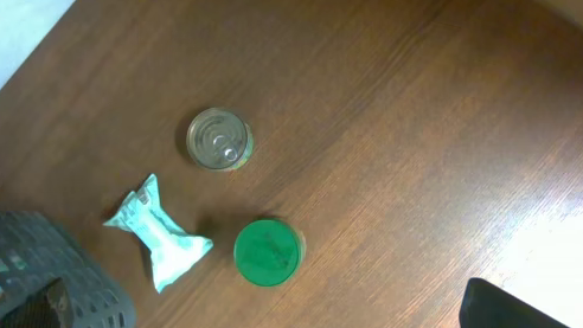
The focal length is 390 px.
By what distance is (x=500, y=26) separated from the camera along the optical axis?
1.518 feet

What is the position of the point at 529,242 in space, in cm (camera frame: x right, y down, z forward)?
(25.8, 8.5, 43.4)

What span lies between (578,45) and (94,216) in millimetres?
621

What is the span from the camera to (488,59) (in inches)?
18.12

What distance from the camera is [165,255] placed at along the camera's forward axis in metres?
0.434

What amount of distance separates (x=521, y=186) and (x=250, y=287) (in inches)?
12.94

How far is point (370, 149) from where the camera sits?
46.3cm

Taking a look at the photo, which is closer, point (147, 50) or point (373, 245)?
point (373, 245)

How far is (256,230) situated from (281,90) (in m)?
0.188

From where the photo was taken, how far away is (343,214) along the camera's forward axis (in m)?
0.458

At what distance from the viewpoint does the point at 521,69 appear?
0.455 metres

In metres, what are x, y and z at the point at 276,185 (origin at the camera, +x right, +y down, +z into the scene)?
(-0.019, 0.026, 0.470)

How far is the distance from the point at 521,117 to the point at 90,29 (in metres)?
0.568

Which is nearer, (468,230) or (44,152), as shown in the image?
(468,230)

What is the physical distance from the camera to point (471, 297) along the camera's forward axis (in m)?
0.095

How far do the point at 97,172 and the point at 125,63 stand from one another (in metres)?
0.153

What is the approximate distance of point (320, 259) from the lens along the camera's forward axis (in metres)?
0.455

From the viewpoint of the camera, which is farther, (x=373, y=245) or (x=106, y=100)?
(x=106, y=100)

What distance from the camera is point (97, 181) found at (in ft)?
1.626

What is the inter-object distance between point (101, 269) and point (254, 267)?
0.227 meters

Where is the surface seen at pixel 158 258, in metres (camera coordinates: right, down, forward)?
(-0.153, 0.109, 0.433)
